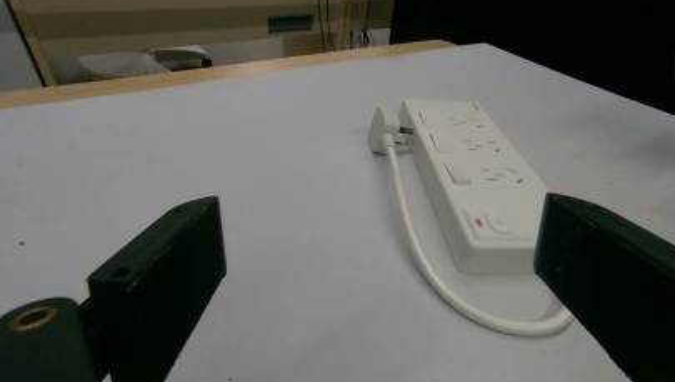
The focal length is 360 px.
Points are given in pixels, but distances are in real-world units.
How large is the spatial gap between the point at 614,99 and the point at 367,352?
53.7cm

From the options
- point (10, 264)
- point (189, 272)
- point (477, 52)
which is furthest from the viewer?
point (477, 52)

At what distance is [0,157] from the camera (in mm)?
289

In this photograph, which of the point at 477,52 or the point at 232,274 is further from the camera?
the point at 477,52

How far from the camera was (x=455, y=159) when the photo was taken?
29.7cm

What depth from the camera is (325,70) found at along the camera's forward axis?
0.487 meters

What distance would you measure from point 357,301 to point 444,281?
59mm

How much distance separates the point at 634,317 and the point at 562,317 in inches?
6.59

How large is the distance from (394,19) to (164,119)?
1479 millimetres

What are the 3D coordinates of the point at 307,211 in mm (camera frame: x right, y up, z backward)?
(-22, -15, -269)

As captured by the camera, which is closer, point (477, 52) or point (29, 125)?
point (29, 125)

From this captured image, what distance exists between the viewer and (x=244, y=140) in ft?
1.106

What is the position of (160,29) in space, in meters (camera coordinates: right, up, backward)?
(-0.614, 0.562, -1.254)

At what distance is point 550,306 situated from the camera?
0.716 ft

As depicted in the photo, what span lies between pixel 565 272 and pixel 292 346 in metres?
0.142

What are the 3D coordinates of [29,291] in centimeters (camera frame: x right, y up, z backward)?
(-17.0, -5.5, -19.9)

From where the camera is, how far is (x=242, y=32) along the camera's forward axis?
1408mm

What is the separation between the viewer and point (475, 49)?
24.97 inches

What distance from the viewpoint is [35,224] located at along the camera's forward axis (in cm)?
23.7

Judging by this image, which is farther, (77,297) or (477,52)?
(477,52)

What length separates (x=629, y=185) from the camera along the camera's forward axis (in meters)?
0.334

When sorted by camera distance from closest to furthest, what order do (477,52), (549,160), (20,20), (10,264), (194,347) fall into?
(194,347), (10,264), (549,160), (477,52), (20,20)

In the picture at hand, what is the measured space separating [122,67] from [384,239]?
1.755 m
